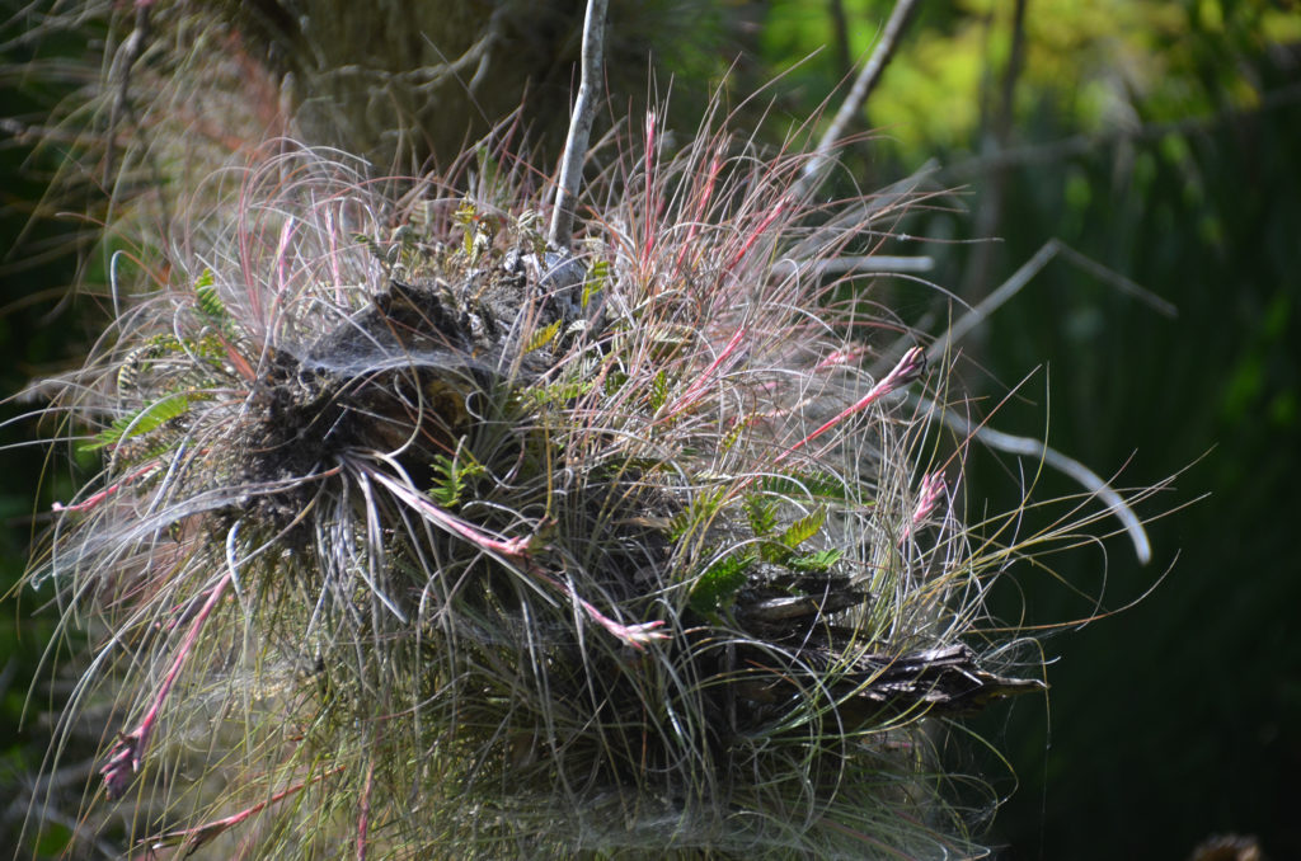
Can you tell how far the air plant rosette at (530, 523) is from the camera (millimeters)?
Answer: Around 760 millimeters.
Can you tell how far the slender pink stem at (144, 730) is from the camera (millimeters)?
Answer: Around 736 millimeters.
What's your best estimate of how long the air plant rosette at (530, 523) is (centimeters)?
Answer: Around 56.6 centimeters.
